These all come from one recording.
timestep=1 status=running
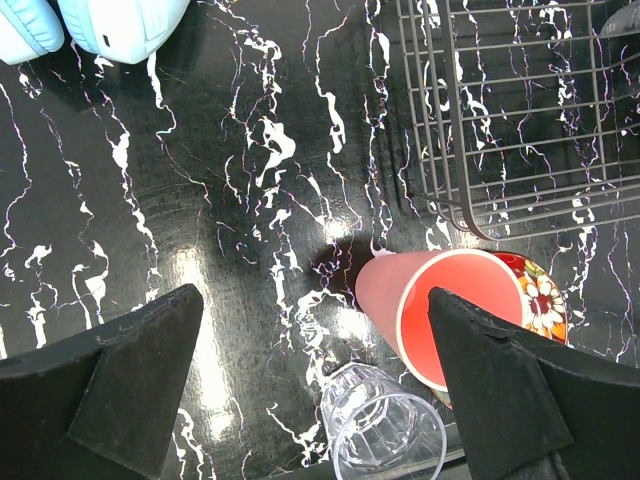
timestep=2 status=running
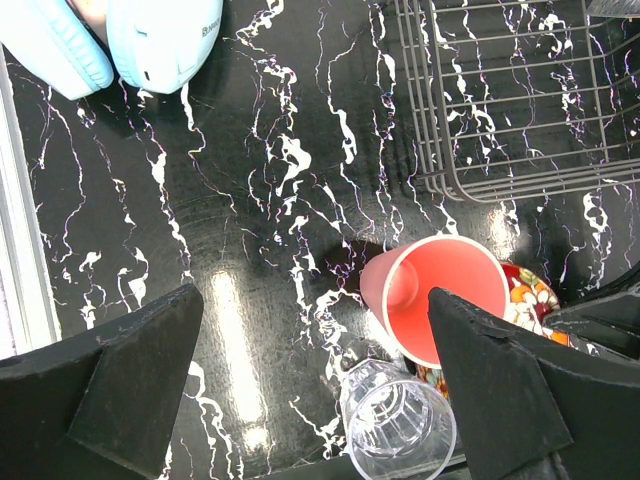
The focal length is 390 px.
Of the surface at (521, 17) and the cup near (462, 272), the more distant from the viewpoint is the surface at (521, 17).
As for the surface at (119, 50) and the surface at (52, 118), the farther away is the surface at (52, 118).
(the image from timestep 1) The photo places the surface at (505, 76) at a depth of 37.3 centimetres.
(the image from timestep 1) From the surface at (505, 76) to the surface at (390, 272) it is 24.5 centimetres.
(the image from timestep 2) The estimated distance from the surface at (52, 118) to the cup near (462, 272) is 37.4 centimetres.
